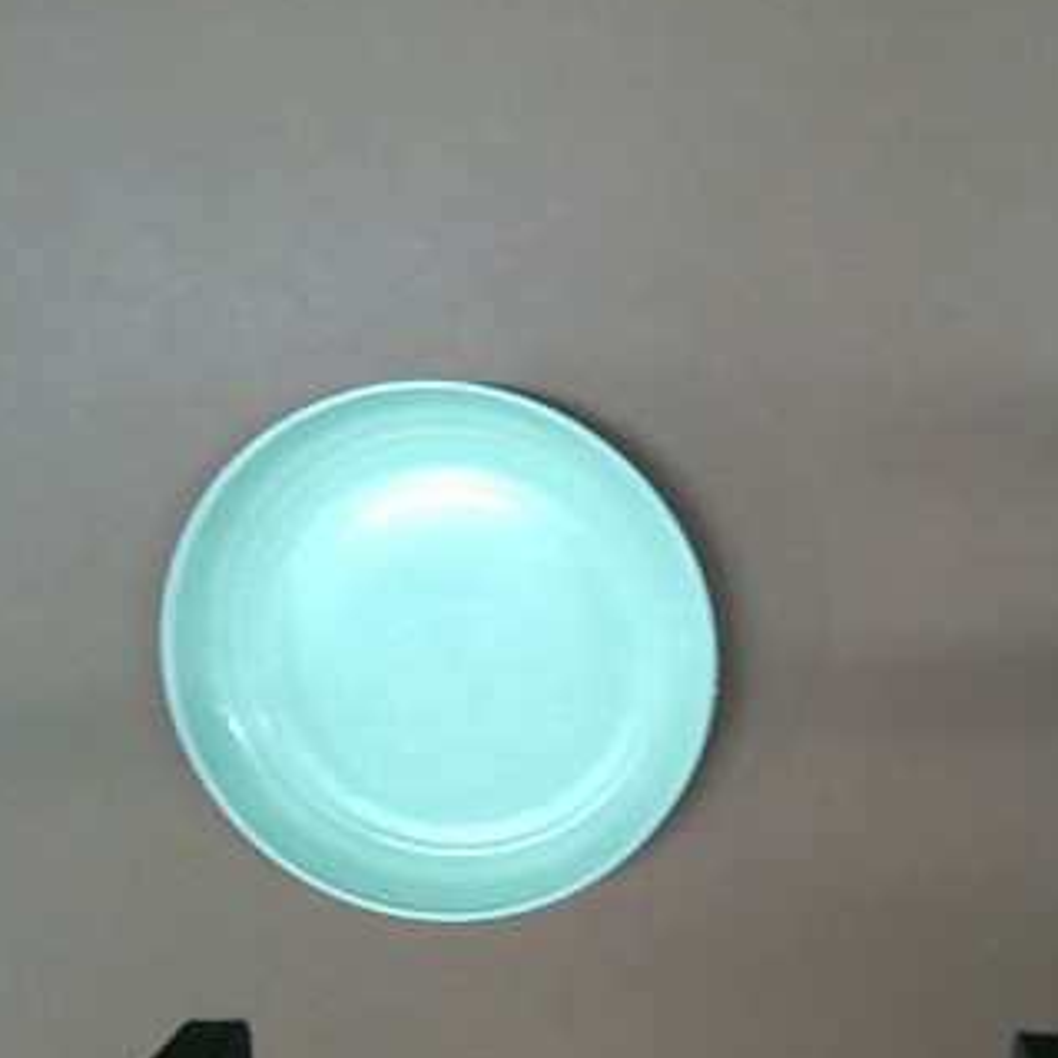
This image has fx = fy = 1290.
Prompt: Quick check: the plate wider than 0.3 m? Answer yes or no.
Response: No

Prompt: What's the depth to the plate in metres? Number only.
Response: 0.483

